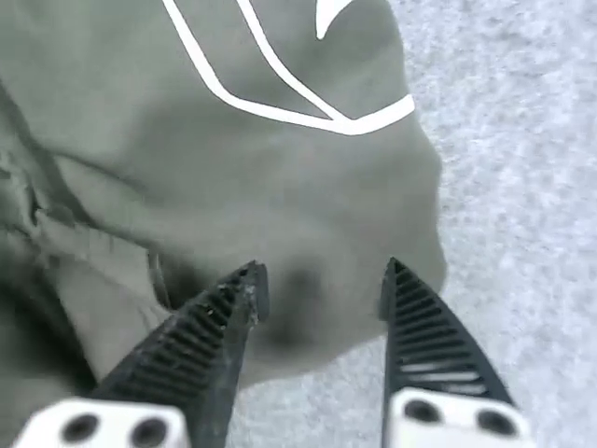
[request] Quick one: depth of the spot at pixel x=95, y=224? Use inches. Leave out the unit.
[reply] 6.4
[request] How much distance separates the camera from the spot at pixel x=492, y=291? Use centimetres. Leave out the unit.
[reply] 19.7
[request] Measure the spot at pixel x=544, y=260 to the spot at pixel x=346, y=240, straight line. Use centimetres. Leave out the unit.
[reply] 9.5
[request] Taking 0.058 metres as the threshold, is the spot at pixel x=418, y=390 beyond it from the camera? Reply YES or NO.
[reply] YES
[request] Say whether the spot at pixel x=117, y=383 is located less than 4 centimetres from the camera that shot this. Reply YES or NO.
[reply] NO
